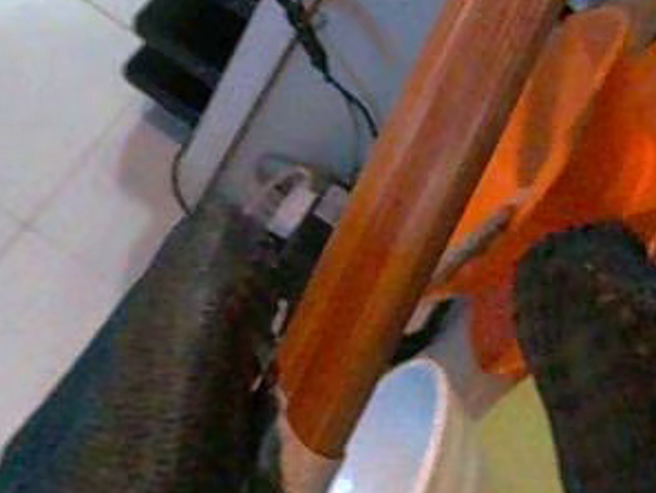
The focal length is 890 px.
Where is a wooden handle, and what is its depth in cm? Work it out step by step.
Location: (517, 23)
Edge pixels: (438, 21), (532, 67)
Apparent size = √((532 − 438)² + (67 − 21)²) = 105 px
Real size ≈ 1.2 cm
Depth = focal length × real size / apparent size = 890 × 1.2 / 105 = 10.2 cm
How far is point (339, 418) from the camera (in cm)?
8.8
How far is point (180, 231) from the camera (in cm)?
9.3
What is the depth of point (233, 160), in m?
0.876
